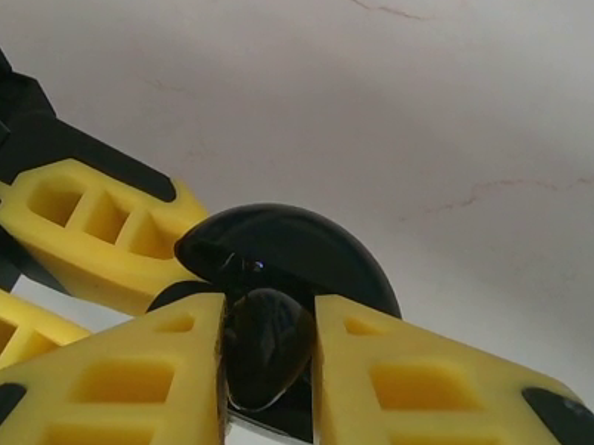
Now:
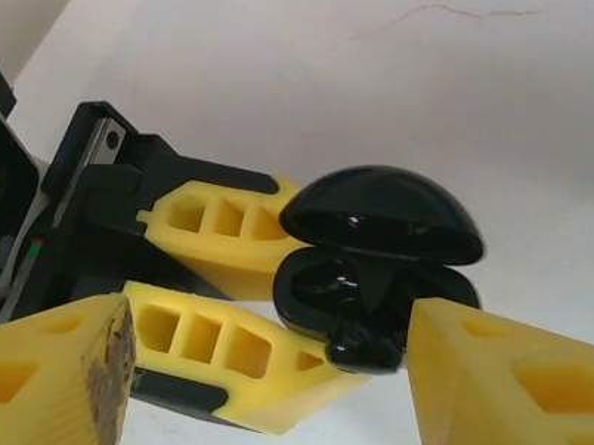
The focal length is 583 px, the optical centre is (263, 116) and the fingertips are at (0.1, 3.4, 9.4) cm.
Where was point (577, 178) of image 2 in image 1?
[426, 190]
